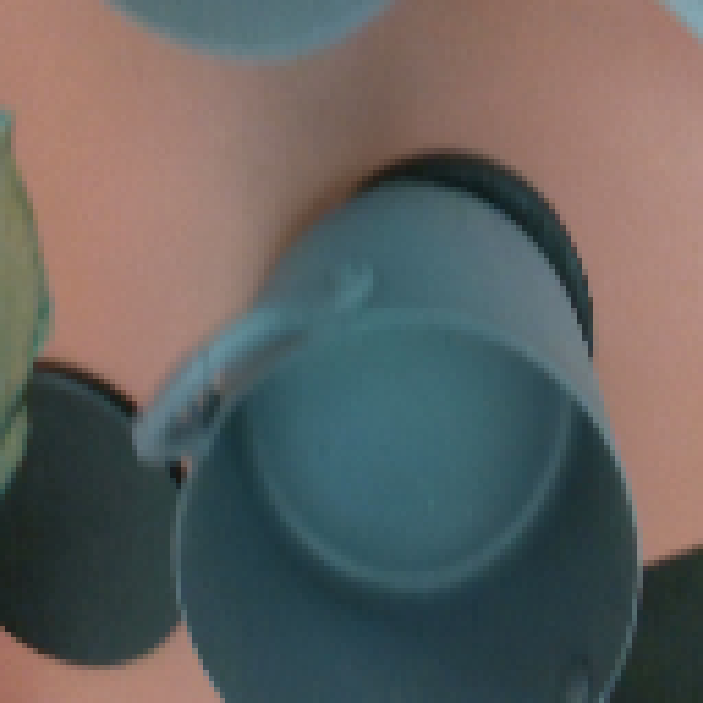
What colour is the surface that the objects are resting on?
The surface is a pinkish-orange colour.
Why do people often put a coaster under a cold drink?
It keeps moisture from the glass from marking the table.
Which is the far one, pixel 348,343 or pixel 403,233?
pixel 348,343
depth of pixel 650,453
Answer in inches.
10.2
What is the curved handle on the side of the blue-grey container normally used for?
It is used for gripping or lifting the container.
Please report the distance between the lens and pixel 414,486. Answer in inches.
10.1
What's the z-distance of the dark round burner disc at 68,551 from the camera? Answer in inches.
10.5
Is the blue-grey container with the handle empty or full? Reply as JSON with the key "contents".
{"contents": "empty"}
